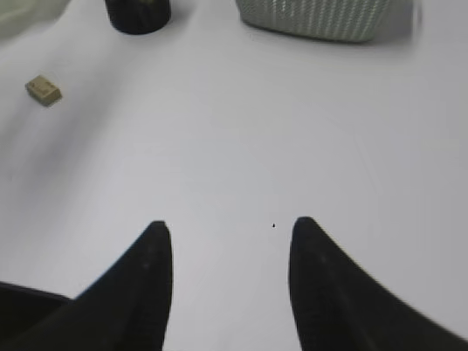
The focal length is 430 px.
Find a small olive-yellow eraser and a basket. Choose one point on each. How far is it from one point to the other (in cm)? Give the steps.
Small olive-yellow eraser: at (40, 88), depth ≈ 42.7 cm
Basket: at (327, 5), depth ≈ 44.6 cm
Gap across the image ≈ 30.2 cm
Depth gap = 44.6 - 42.7 = 1.9 cm
Distance = sqrt(gap across the image^2 + depth gap^2) = sqrt(30.2^2 + 1.9^2) = 30.3 cm
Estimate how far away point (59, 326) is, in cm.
7.0
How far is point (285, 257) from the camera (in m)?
0.34
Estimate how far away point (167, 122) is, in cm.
41.7
